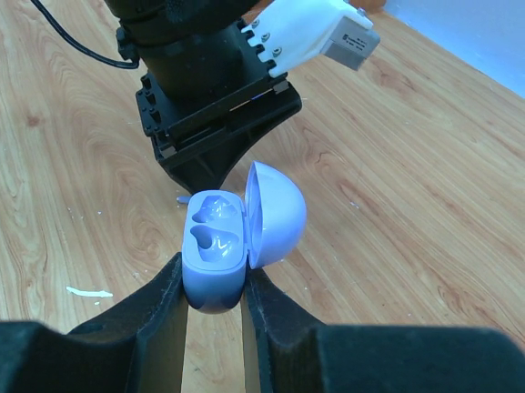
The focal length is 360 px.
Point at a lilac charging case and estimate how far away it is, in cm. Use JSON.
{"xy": [232, 234], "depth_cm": 11.5}
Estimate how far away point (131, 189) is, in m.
0.318
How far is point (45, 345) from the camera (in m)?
0.038
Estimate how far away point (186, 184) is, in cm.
26.9
